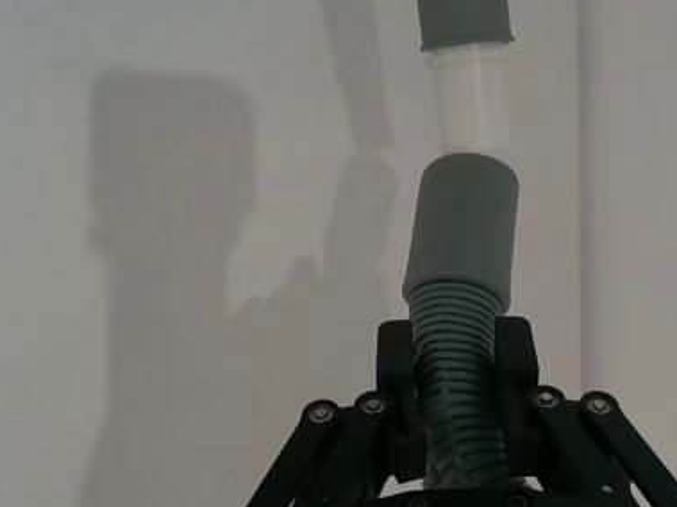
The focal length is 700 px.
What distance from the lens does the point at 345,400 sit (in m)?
0.219

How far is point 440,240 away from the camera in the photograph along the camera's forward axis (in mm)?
164

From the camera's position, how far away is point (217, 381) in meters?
0.199

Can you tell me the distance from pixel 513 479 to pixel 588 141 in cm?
21.0

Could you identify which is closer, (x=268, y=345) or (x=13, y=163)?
(x=13, y=163)

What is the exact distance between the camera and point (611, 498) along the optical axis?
11.4 cm

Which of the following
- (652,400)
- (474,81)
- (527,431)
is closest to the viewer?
(527,431)

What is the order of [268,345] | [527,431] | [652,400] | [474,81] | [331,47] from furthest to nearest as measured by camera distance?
[652,400], [331,47], [268,345], [474,81], [527,431]

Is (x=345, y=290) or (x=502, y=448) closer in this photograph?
(x=502, y=448)

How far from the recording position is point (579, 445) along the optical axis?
129 millimetres

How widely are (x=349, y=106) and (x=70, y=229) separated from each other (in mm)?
98

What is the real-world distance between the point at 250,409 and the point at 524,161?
0.510 ft

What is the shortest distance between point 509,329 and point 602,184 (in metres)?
0.185

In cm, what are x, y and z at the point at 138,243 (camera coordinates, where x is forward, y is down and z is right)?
(19.5, -0.2, -5.3)

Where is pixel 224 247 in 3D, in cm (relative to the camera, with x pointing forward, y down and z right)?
(20.7, -0.2, -3.2)

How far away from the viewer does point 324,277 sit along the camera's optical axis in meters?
0.223

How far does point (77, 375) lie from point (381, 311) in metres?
0.095

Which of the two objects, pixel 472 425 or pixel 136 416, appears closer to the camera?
pixel 472 425

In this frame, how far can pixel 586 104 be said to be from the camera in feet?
1.035

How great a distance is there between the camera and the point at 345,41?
243mm

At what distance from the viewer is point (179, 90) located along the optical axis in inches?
8.20

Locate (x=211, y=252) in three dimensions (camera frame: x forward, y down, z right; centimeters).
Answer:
(20.5, 0.0, -3.5)
